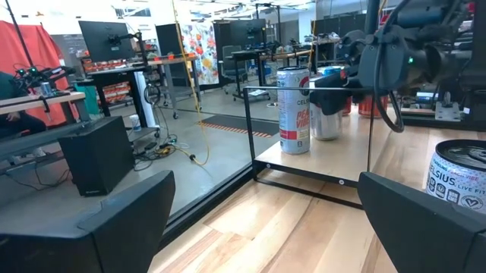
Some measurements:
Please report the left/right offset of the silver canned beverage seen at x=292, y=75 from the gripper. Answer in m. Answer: Right by 0.07 meters.
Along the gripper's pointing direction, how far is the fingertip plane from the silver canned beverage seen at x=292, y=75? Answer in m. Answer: Roughly 0.33 meters.
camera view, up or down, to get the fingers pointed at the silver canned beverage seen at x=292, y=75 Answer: Up.
